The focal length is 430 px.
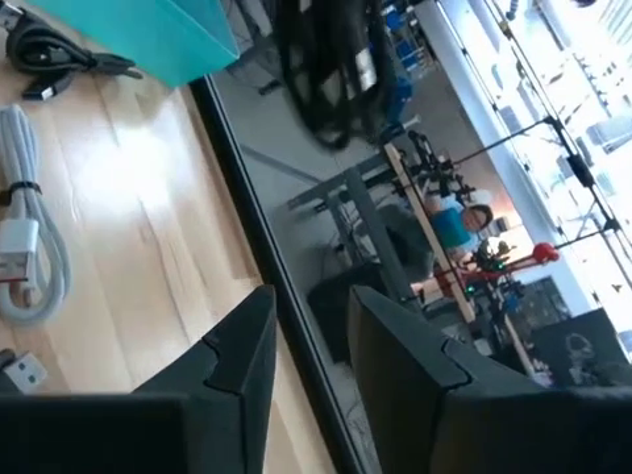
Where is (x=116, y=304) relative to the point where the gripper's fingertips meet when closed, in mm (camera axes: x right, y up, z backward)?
(-109, -19, -115)

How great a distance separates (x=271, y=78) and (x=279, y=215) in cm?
140.2

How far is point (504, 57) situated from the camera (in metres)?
4.32

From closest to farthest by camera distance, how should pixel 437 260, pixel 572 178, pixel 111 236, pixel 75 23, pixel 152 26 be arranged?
1. pixel 111 236
2. pixel 75 23
3. pixel 152 26
4. pixel 437 260
5. pixel 572 178

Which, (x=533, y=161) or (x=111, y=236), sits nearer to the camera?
(x=111, y=236)

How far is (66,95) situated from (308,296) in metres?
2.41

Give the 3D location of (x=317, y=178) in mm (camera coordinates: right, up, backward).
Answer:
(7, 530, -3902)

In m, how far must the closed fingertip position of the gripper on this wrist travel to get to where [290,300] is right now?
0.28

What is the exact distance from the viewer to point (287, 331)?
39.0cm

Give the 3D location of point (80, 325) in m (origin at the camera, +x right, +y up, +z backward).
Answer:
(-0.114, -0.043, -0.198)

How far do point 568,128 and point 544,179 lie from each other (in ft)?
2.47

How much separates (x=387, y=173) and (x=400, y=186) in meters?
0.14

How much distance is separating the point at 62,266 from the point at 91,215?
69 millimetres

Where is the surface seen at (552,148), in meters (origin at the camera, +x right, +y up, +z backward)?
(1.923, 0.728, -3.662)

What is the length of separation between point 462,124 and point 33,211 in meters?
4.63

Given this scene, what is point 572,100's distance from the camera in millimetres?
4063

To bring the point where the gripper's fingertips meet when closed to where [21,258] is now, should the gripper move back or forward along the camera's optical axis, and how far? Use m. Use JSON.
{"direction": "forward", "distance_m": 0.051}

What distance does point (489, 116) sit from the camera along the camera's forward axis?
14.182ft

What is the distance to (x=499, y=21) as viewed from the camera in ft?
14.24

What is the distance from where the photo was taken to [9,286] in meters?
0.16

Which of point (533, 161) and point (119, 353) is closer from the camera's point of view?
point (119, 353)

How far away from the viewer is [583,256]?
3.75 m

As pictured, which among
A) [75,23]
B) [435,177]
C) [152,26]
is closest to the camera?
[75,23]

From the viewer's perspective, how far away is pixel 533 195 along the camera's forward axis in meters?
3.72

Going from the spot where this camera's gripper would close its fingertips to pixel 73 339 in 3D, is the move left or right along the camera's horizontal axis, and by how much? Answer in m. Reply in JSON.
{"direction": "left", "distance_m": 0.115}

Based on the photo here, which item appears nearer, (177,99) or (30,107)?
(30,107)

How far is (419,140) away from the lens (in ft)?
10.01
